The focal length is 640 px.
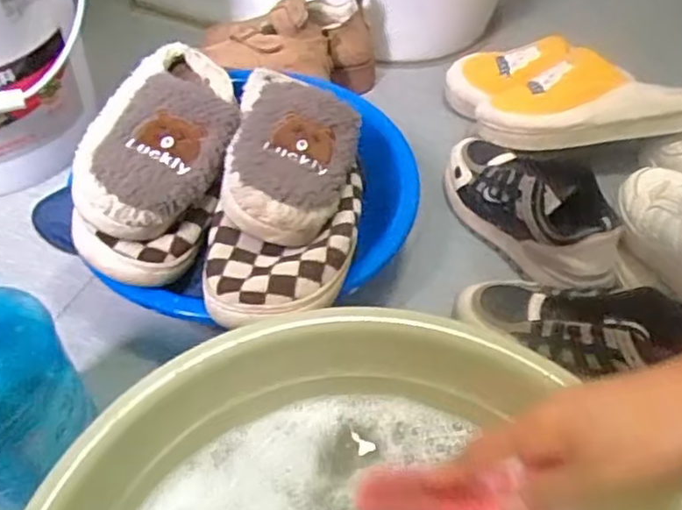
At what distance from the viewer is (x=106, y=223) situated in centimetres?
52.0

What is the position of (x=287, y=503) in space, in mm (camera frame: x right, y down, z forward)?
(-37, 171, 443)

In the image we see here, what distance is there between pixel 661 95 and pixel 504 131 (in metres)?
0.18

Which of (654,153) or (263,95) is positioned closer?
(263,95)

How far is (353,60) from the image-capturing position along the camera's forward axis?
2.798ft

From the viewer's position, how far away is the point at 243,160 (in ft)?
1.75

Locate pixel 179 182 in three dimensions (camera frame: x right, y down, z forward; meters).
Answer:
(-0.135, -0.061, 0.533)

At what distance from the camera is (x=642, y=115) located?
727 mm

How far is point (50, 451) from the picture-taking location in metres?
0.46

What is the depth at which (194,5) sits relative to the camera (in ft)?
3.44

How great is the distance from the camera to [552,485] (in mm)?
327

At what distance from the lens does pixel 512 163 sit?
0.71 metres

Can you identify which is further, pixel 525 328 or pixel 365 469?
pixel 525 328

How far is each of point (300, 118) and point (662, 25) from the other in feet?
2.74

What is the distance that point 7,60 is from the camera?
639 mm

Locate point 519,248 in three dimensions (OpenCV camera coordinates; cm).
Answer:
(18.6, -0.7, 67.3)

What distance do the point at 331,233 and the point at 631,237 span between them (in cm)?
30.3

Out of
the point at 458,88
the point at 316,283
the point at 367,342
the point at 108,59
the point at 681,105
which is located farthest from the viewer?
the point at 108,59

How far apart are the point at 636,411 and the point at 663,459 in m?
0.02

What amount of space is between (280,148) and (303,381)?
7.92 inches

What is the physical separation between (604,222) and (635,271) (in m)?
0.06

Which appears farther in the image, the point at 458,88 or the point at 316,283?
the point at 458,88

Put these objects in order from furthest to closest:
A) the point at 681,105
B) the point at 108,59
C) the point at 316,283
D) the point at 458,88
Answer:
the point at 108,59 > the point at 458,88 > the point at 681,105 > the point at 316,283
